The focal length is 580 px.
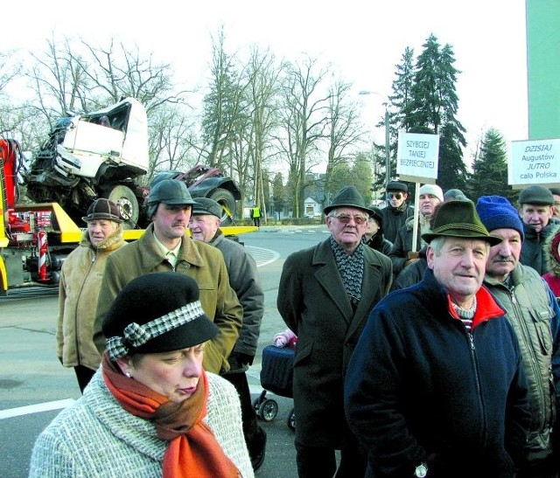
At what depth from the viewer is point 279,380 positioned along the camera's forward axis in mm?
4168

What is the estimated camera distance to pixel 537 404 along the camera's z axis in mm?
2744

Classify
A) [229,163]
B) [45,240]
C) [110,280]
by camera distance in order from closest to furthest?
[110,280], [45,240], [229,163]

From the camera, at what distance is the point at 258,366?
707cm

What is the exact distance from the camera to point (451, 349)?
7.59 ft

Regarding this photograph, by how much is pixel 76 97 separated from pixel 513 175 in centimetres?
3884

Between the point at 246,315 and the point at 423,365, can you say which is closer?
the point at 423,365

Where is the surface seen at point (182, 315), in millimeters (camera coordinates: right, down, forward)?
(-298, 235, 1776)

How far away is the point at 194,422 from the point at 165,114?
45368mm

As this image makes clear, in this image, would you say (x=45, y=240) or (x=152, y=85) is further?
(x=152, y=85)

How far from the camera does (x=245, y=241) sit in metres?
32.6

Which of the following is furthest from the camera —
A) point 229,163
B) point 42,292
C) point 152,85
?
point 229,163

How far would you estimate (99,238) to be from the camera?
4316mm

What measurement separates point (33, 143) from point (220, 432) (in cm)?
4219

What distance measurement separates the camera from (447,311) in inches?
93.0

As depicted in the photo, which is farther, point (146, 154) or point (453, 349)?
point (146, 154)

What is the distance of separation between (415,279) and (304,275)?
0.64m

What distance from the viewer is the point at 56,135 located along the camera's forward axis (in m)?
13.4

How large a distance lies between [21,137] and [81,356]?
39.8 meters

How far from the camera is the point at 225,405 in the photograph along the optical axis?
2.01 meters

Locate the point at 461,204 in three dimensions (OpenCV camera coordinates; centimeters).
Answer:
(79, -15, 255)

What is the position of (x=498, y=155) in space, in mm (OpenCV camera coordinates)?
(16430, -6256, 43812)

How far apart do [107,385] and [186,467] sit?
337 millimetres
